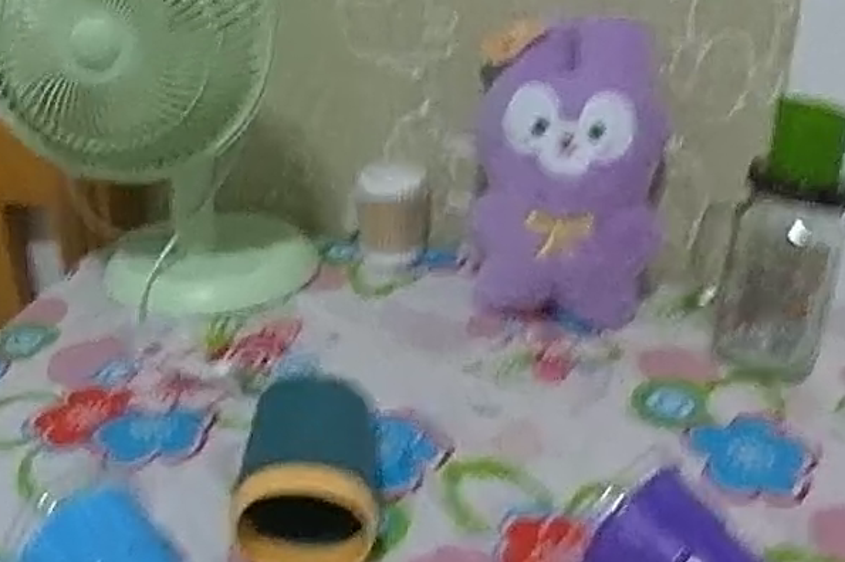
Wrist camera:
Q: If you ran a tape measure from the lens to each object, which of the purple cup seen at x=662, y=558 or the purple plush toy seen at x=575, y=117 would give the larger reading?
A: The purple plush toy.
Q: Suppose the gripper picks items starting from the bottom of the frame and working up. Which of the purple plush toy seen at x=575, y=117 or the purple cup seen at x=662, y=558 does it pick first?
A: The purple cup.
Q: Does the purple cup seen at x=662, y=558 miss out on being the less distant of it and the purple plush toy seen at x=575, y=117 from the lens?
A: No.
